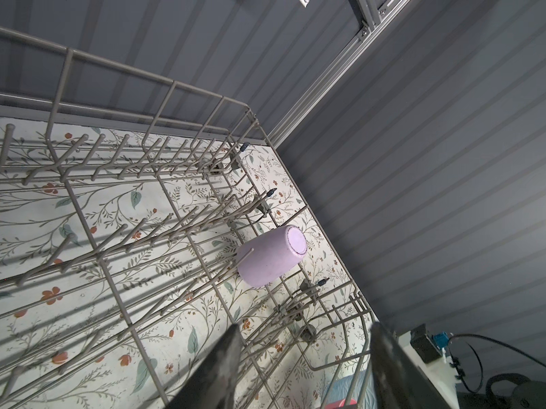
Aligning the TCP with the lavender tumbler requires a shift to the left.
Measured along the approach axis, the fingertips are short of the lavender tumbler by 22 cm.
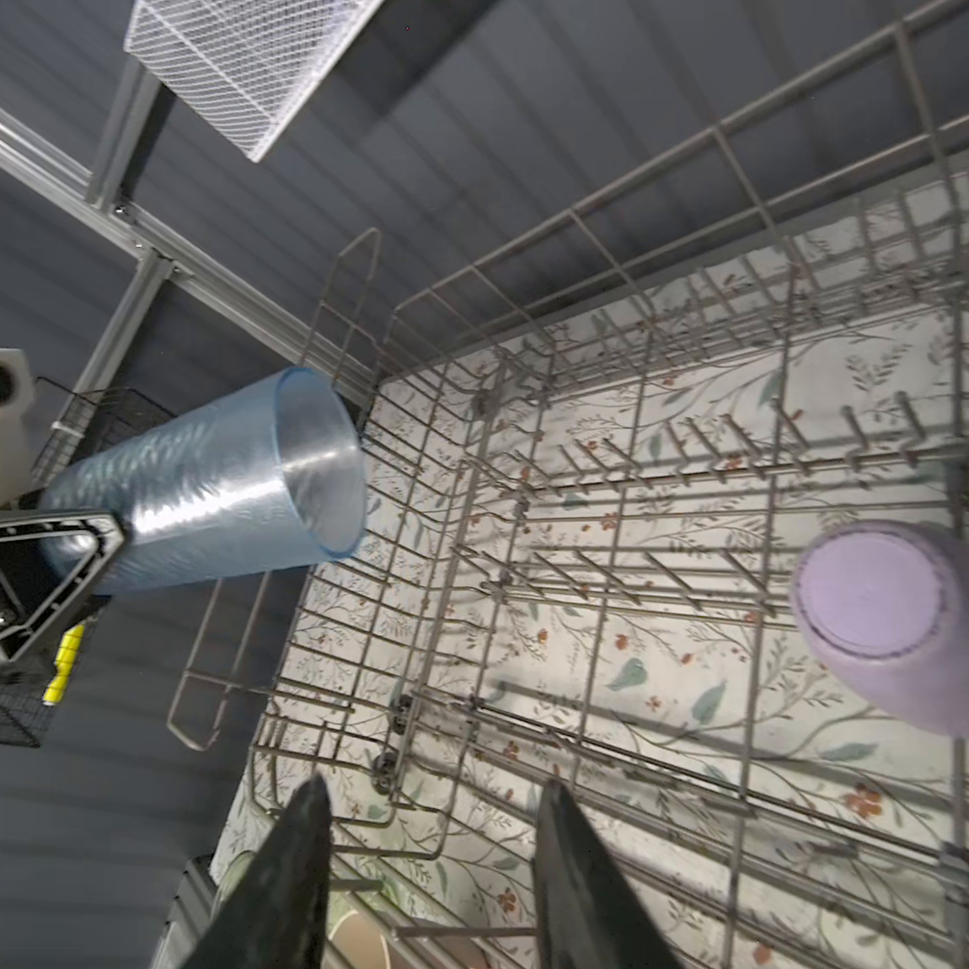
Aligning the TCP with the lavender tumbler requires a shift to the right.
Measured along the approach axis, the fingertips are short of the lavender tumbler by 9 cm.
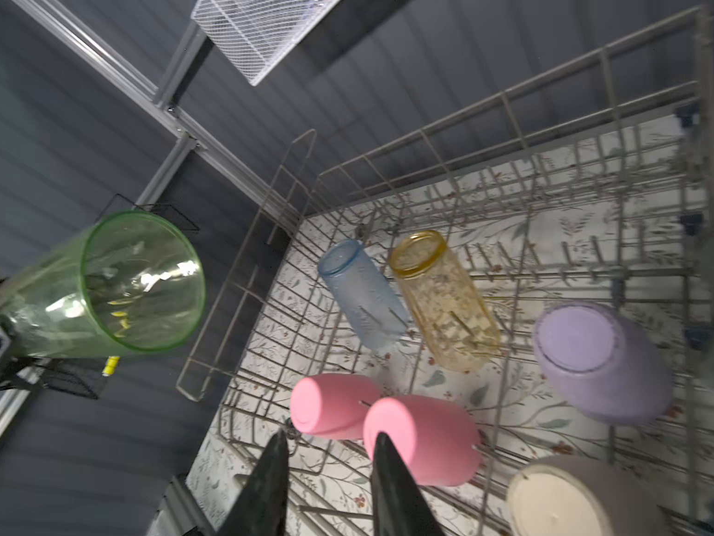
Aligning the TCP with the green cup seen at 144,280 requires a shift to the left.
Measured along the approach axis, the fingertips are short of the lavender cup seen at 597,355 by 9 cm.
